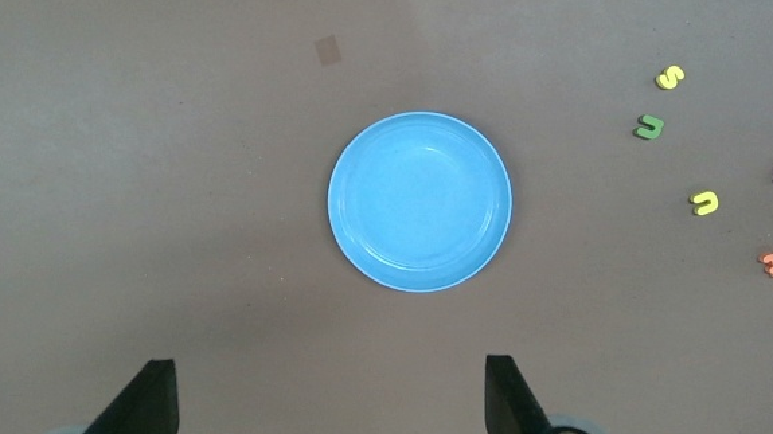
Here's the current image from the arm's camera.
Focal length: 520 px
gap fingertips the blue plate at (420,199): 426 millimeters
